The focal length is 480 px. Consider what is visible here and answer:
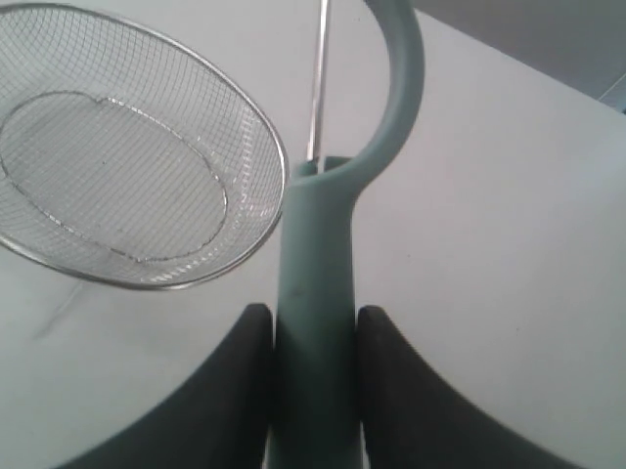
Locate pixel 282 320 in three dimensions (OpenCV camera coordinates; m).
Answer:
(-0.006, 0.023, 0.102)

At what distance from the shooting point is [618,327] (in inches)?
18.08

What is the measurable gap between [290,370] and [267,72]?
1.558 ft

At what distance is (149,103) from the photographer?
469mm

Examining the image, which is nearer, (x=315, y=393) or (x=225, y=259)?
(x=315, y=393)

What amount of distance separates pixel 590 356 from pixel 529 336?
0.058 m

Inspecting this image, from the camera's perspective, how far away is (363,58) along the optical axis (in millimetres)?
573

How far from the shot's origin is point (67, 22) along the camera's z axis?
43.2cm

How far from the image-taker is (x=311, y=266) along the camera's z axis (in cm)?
10.4

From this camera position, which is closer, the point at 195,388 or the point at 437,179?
the point at 195,388

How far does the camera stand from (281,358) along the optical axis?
0.100 meters

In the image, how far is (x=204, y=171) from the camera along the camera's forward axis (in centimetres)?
45.3

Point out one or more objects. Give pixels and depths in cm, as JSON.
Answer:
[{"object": "teal-handled peeler", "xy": [315, 243], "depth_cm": 10.5}]

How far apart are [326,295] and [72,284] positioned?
1.128 feet

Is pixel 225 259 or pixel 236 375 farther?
pixel 225 259

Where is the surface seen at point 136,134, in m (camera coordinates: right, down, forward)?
(-0.165, -0.075, 0.456)

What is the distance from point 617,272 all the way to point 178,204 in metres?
0.437

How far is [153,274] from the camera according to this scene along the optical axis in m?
0.384
